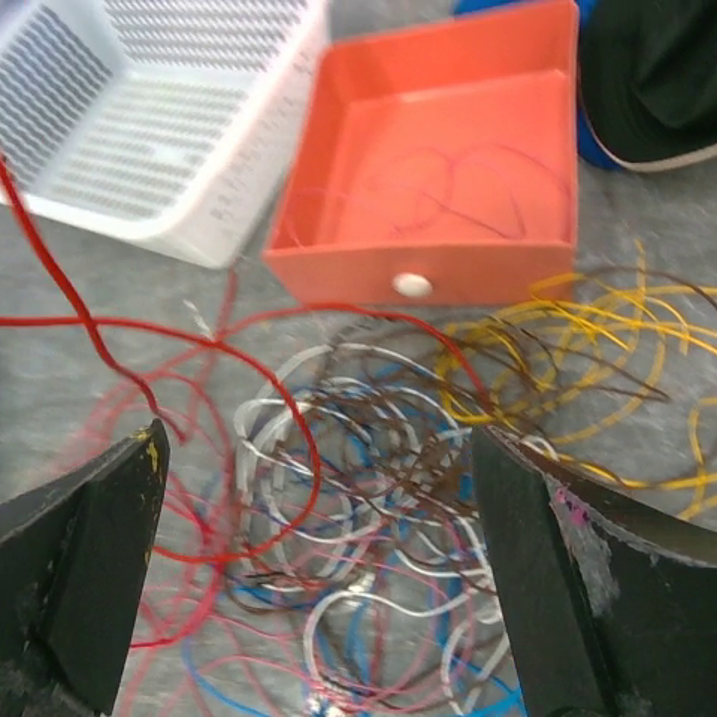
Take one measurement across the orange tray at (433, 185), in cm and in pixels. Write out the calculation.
Actual size ≈ 18.9 cm
Edges: (299, 152), (574, 152)
Size in the image = 574 - 299 = 275 px
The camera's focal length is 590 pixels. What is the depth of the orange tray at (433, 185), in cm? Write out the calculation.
Depth = focal length × actual size / size in the image = 590 × 18.9 / 275 = 40.5 cm
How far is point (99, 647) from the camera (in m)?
0.105
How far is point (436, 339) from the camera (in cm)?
37.1
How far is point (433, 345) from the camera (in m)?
0.371
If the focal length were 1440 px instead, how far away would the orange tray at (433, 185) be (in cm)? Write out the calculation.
Depth = focal length × actual size / size in the image = 1440 × 18.9 / 275 = 99.0 cm
